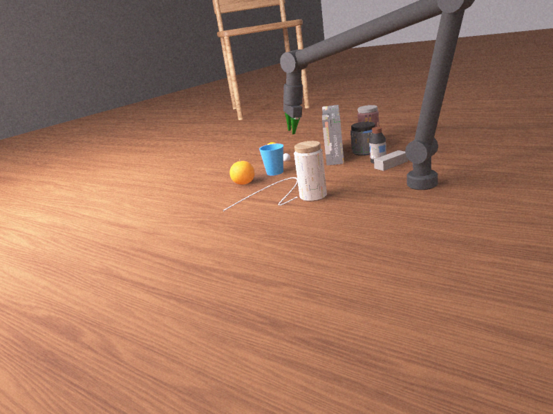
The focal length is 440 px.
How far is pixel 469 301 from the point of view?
723 mm

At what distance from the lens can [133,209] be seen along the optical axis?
1.351 metres

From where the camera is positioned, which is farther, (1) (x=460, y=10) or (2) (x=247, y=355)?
(1) (x=460, y=10)

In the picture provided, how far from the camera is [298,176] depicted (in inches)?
47.00

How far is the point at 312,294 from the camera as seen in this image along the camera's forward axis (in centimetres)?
80.3

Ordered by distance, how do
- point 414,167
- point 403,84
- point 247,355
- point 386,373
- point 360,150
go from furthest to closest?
point 403,84 > point 360,150 > point 414,167 > point 247,355 > point 386,373

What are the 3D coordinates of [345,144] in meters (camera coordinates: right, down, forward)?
(0.262, -0.238, 1.680)

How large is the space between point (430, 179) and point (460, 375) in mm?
664

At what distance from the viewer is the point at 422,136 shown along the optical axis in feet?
3.692

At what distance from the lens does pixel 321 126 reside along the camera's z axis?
200.4 centimetres

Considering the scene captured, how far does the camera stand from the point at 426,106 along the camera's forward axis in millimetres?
1090

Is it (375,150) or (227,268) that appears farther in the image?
(375,150)

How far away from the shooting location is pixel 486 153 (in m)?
1.365

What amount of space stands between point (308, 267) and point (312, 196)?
13.34 inches

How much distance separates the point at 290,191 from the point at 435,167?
44.1 centimetres

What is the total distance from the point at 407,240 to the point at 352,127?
0.667m

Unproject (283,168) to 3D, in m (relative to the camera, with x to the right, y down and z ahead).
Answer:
(0.025, -0.135, 1.520)

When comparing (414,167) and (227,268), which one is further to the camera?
(414,167)

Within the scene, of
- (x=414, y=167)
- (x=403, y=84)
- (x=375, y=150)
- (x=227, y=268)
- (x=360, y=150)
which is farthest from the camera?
(x=403, y=84)

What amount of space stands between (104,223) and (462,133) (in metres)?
1.255

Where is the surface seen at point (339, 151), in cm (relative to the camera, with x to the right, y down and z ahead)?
(20.6, -18.3, 145.3)

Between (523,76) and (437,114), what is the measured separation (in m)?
1.713

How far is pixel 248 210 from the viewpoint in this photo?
3.991 ft
